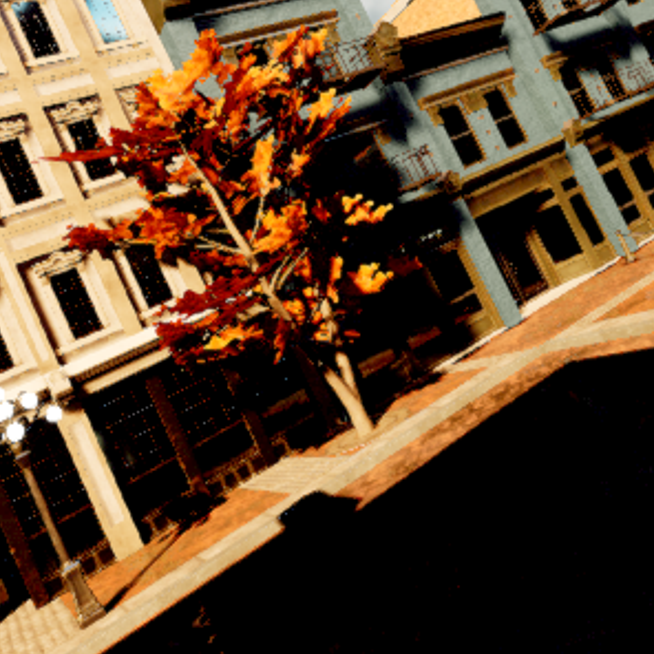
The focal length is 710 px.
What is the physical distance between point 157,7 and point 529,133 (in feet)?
36.3

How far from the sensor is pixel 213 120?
13.5m

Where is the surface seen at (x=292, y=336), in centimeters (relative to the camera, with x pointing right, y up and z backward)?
(-63, -11, -1331)

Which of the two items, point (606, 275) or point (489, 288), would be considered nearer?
point (489, 288)

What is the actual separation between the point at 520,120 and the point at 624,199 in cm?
422

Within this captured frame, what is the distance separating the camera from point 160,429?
14.7 meters

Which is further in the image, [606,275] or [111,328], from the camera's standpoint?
[606,275]

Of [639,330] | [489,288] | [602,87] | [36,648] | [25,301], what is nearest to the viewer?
[36,648]

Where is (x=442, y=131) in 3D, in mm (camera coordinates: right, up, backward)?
(3184, 5394, -18785)

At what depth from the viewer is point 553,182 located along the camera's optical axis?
65.6 feet

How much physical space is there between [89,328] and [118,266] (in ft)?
4.68

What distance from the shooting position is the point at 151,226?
1200 centimetres

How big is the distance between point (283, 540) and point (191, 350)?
3.73 metres

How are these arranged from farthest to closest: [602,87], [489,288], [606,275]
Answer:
[602,87] → [606,275] → [489,288]

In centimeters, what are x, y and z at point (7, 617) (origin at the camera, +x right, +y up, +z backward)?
(-587, -522, -1382)

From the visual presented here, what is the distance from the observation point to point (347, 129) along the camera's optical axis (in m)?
17.2

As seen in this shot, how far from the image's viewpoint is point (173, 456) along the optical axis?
1478 centimetres

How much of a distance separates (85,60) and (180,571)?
10711mm

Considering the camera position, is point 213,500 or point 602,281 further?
point 602,281

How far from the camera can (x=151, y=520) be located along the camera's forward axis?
1439 centimetres

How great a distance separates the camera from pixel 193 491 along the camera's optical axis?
1481cm

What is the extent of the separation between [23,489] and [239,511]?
4020 millimetres

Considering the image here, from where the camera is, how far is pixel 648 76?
22732 millimetres
